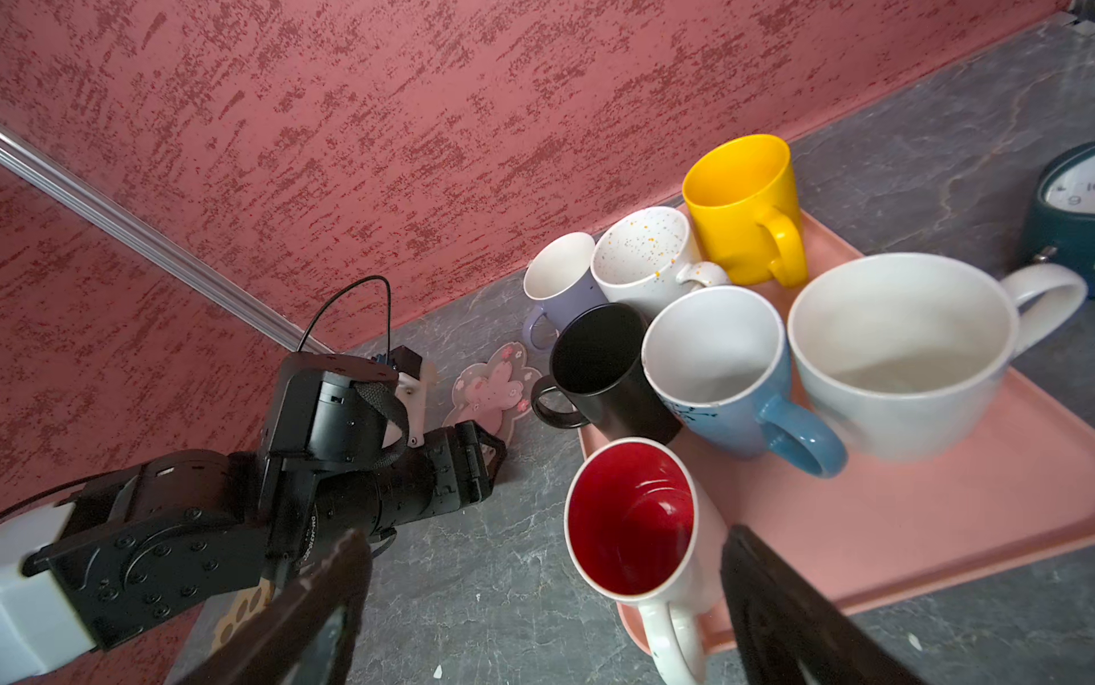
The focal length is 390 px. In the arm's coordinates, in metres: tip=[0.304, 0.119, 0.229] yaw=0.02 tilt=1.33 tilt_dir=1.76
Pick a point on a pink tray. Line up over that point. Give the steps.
Pink tray: at (919, 510)
Going straight down, the gripper lands at: (748, 668)
Offset right in the picture ≈ 0.115 m
Offset up in the picture ≈ 0.057 m
Picture right, in the arm's axes = (cos(yaw), sin(yaw)) = (cos(0.02), sin(0.02)) = (1.000, 0.020)
Picture up, in the arm's axes = (-sin(yaw), cos(yaw)) = (-0.020, 1.000)
Move = offset right × picture right + offset up × picture up = 0.115 × (1.000, 0.020) + 0.057 × (-0.020, 1.000) = (0.114, 0.059) m
Target = tip + move = (0.304, 0.119) + (0.114, 0.059) = (0.418, 0.178) m
Distance to move = √(0.114² + 0.059²) = 0.128 m
Lined up before the move (within 0.02 m)? 0.128 ≥ 0.02, so no
